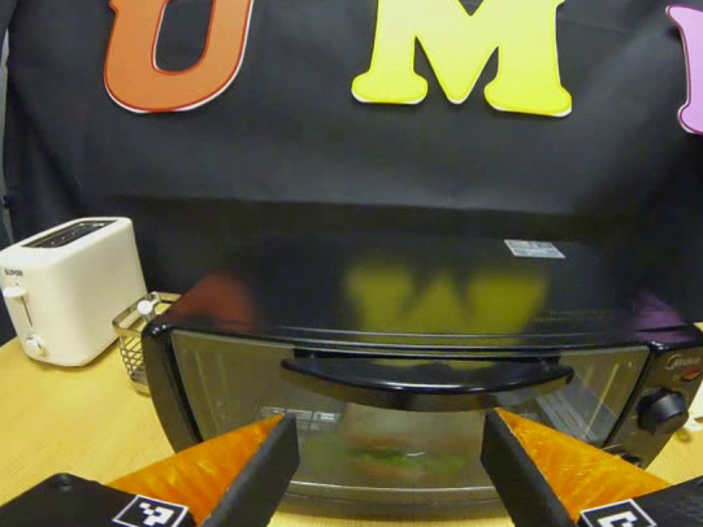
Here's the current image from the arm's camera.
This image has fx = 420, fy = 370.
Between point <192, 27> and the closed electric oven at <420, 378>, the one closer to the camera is the closed electric oven at <420, 378>.
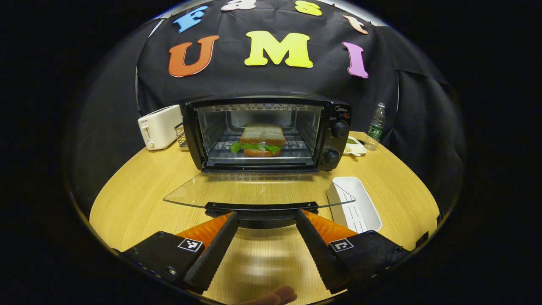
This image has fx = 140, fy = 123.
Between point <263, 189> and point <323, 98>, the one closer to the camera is point <323, 98>.
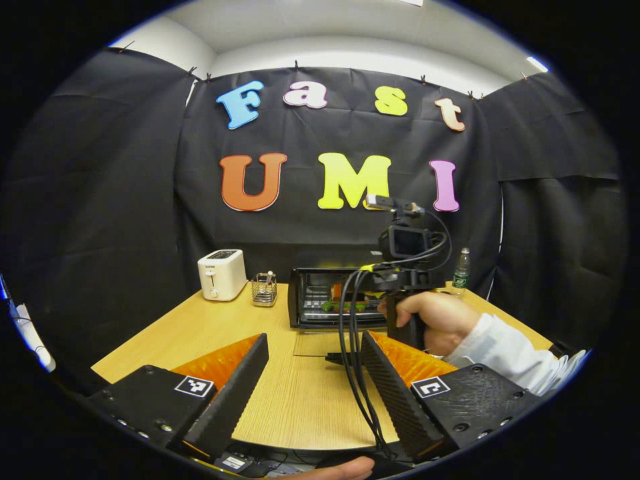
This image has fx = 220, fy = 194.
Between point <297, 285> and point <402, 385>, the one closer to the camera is point <402, 385>.
